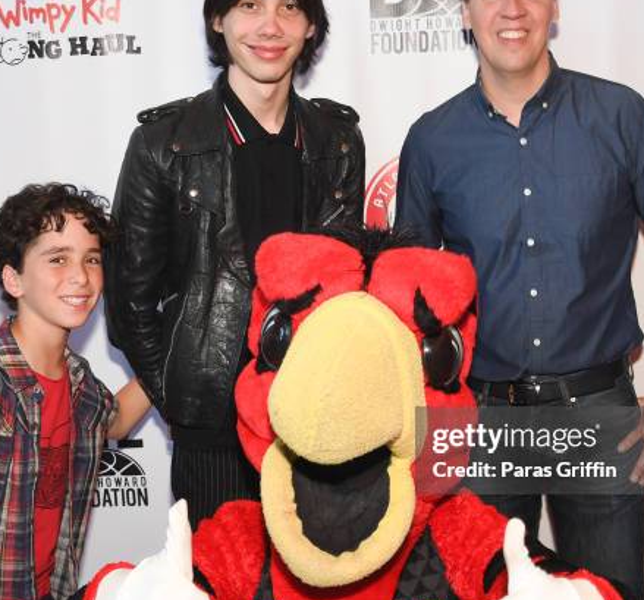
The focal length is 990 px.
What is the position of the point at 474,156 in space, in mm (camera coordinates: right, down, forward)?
(308, -290, 1995)

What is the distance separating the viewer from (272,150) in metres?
2.00

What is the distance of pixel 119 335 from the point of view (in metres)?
2.06

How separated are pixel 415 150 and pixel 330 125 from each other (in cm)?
19

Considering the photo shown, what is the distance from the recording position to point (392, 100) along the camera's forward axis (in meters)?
2.41

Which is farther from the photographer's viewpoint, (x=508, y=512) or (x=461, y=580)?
(x=508, y=512)

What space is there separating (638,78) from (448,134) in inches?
25.3

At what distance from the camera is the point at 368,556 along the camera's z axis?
1.15 metres

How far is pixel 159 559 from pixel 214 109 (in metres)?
1.03

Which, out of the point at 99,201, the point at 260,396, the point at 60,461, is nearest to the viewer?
the point at 260,396

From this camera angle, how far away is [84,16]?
239 centimetres

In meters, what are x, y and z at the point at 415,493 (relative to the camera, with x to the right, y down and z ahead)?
(0.12, 0.25, 1.29)

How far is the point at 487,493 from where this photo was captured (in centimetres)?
202

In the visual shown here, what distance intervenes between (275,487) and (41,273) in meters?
0.87

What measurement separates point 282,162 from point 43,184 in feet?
2.51

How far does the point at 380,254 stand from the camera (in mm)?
1374

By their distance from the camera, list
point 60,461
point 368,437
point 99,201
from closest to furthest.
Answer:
point 368,437 < point 60,461 < point 99,201

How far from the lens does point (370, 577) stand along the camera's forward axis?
4.13 feet

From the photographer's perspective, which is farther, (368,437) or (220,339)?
(220,339)

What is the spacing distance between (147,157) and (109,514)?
1.07m

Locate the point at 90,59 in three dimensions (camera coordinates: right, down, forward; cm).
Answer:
(-56, -58, 240)

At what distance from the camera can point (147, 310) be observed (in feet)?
6.65

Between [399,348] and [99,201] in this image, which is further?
[99,201]
